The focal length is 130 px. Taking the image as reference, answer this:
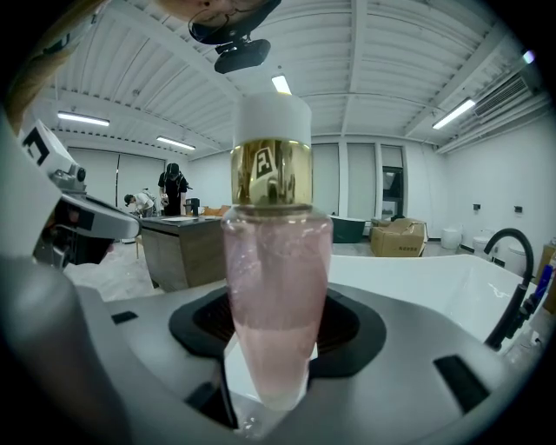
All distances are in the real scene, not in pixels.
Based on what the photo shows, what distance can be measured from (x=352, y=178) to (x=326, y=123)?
5.164ft

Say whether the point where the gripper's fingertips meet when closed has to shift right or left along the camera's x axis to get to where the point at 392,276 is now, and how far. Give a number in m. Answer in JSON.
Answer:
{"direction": "right", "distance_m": 0.570}

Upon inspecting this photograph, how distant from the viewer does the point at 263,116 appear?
2.98 inches

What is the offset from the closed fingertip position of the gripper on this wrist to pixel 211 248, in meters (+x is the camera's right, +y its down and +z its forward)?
(-0.528, 0.192, 0.850)

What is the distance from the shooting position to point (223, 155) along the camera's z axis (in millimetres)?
4234

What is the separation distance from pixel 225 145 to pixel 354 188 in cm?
421.6

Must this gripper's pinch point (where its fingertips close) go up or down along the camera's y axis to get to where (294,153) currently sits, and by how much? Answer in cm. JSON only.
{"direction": "up", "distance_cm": 9.3}

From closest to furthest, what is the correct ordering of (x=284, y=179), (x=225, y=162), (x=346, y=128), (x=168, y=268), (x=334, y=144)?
(x=284, y=179), (x=168, y=268), (x=346, y=128), (x=334, y=144), (x=225, y=162)

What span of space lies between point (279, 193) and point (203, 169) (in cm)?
571.6

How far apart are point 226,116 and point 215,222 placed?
2.89 m

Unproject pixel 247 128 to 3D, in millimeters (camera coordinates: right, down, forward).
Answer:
(-22, -61, 78)

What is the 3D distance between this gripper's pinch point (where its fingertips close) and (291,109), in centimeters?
13.3

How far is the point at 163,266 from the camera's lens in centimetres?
84.5

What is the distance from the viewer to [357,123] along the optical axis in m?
2.51

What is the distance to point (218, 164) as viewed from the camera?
4.34 meters

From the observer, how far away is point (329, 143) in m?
3.24

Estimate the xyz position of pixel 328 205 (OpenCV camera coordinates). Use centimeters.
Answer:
(137.3, -32.5, 345.9)

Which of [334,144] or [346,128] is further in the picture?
[334,144]

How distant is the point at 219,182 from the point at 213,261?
412.5cm

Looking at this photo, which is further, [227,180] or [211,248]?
[227,180]

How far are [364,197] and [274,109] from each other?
150.33 inches

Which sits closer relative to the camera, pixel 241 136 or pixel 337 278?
pixel 241 136

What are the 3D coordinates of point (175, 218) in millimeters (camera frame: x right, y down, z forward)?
(-960, 12, 1035)

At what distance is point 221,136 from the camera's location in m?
3.42

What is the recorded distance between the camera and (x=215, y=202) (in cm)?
456.2

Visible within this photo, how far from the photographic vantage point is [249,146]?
0.252 ft

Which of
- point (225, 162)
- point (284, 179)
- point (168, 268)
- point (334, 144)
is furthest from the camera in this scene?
point (225, 162)
